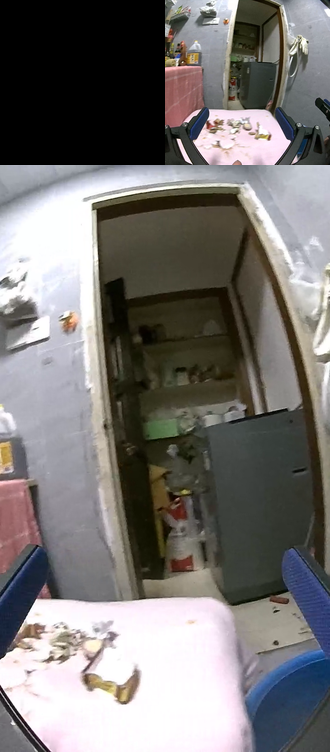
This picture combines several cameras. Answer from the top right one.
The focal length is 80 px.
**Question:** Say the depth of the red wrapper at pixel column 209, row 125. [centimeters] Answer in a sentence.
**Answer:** The red wrapper at pixel column 209, row 125 has a depth from the camera of 25.1 cm.

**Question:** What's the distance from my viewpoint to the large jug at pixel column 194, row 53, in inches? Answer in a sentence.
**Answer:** The camera is separated from the large jug at pixel column 194, row 53 by 20.5 in.

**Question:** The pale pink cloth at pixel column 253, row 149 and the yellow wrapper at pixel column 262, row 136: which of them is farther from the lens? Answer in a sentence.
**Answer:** Checking the pale pink cloth at pixel column 253, row 149 against the yellow wrapper at pixel column 262, row 136, the farther from the camera turns out to be the yellow wrapper.

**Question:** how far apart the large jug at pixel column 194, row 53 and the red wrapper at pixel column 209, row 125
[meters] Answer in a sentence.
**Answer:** The direct distance between the large jug at pixel column 194, row 53 and the red wrapper at pixel column 209, row 125 works out to 0.594 m.

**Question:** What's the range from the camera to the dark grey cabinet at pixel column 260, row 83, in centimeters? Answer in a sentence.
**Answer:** From the lens, the dark grey cabinet at pixel column 260, row 83 is about 125.7 cm away.

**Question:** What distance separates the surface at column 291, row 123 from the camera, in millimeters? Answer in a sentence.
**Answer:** The surface at column 291, row 123 lies at roughly 67 mm from the camera.

